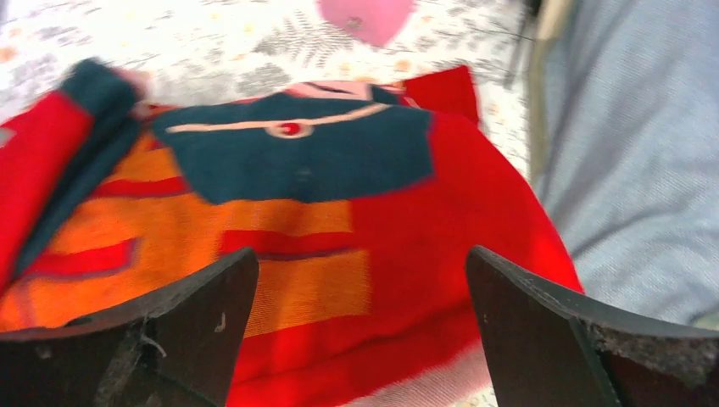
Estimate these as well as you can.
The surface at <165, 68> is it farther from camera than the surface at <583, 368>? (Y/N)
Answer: Y
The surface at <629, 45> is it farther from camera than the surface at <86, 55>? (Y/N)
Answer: N
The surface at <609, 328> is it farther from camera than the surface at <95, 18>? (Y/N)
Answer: N
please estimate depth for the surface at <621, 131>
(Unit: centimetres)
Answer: 33.7 centimetres
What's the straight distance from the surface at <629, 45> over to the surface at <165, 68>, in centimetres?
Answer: 56.2 centimetres
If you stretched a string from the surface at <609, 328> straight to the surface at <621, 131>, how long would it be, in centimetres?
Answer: 34.9 centimetres
